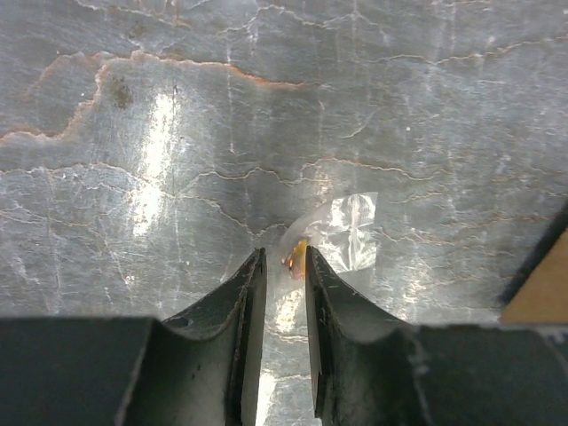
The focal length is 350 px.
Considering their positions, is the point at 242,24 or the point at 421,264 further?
the point at 421,264

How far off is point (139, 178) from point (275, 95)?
0.225 ft

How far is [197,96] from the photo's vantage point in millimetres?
145

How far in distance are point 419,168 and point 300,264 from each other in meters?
0.07

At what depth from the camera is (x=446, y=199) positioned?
0.575 ft

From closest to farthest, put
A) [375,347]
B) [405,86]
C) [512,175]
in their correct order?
[375,347] → [405,86] → [512,175]

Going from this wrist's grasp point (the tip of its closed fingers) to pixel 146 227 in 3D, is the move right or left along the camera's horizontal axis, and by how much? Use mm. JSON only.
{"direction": "left", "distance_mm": 61}

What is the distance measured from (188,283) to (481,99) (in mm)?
165

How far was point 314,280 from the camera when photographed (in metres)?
0.11

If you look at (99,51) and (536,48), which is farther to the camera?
(536,48)

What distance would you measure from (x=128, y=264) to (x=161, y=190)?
0.123 feet

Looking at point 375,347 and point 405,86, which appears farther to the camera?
point 405,86

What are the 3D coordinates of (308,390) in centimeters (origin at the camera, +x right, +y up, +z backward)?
(1.0, -9.7, -18.9)

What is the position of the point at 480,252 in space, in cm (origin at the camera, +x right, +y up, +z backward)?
(10.3, -2.1, -18.6)

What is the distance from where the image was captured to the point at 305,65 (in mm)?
149

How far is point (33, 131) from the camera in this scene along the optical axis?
0.14 m

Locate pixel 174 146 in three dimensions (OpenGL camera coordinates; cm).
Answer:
(-4.9, 2.9, -14.8)

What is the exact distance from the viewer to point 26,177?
0.14 metres

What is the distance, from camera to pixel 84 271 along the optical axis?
0.506 feet

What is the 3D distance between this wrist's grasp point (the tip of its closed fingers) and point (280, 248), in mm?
18

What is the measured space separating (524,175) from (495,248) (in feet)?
0.14

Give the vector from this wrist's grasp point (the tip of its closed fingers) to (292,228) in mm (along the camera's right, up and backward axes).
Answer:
(4, 12, -16)

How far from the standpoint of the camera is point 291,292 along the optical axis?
0.569ft

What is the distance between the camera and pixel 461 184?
6.87 inches

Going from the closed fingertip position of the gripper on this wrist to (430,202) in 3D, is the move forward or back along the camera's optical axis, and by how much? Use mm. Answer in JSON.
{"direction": "forward", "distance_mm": 25}

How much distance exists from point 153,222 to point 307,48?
0.331ft

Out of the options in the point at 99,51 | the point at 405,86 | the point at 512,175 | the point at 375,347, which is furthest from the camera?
the point at 512,175
